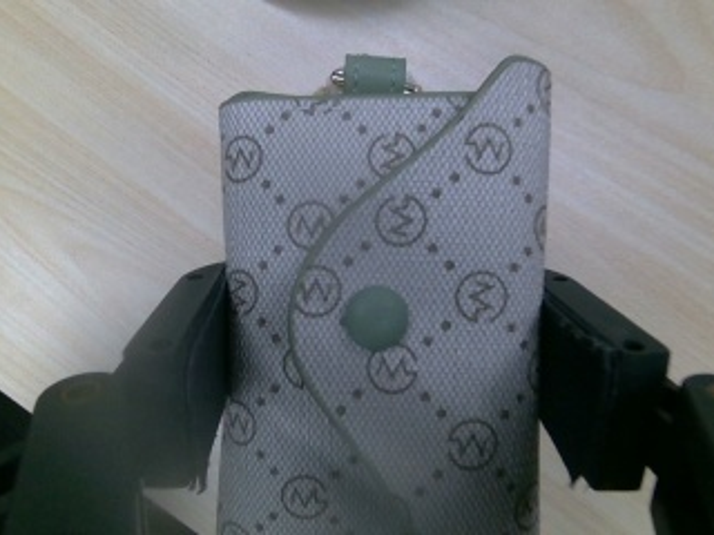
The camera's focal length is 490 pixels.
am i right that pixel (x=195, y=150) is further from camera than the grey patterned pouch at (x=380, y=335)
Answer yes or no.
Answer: yes
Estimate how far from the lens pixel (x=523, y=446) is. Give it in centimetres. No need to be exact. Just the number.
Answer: 8
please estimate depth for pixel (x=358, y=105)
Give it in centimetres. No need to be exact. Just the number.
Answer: 8
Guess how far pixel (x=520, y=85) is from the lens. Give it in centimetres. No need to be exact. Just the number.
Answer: 8
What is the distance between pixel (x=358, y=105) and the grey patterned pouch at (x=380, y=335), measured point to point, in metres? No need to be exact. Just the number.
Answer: 0.04
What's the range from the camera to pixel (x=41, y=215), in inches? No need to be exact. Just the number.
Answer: 7
